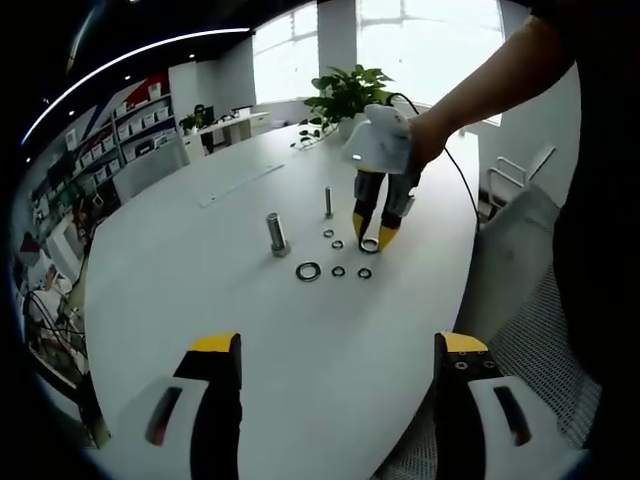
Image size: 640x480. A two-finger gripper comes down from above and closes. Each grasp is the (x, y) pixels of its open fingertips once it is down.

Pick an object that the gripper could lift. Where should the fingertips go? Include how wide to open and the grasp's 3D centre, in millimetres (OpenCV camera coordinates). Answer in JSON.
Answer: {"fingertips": [[263, 238], [289, 231]], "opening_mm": 40, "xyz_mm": [-79, -14, 303]}

